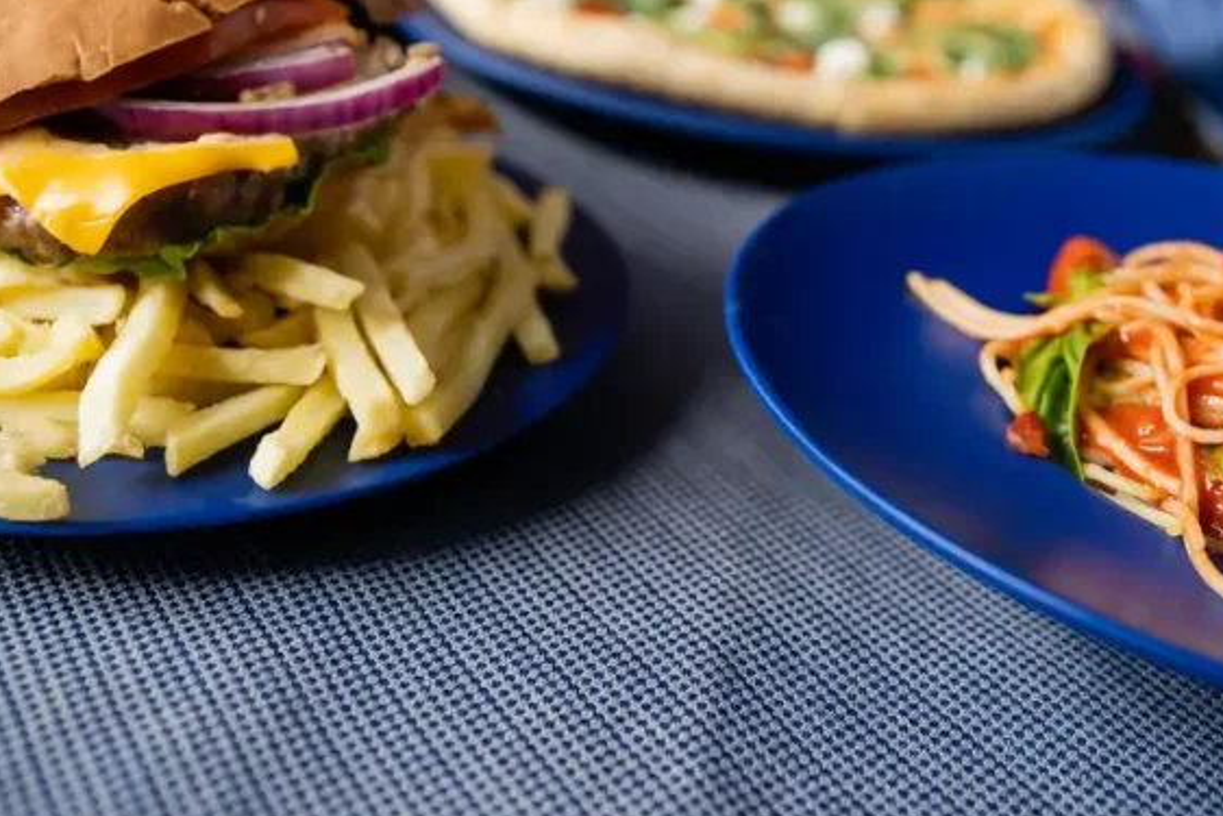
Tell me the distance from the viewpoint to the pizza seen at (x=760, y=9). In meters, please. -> 0.743 meters
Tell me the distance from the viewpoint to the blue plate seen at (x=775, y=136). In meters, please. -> 0.620 meters
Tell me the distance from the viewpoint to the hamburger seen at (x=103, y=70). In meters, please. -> 0.444 meters
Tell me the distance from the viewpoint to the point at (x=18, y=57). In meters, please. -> 0.444 meters
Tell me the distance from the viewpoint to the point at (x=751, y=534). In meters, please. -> 0.465 meters
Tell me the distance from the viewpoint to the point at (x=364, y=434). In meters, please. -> 0.436 meters
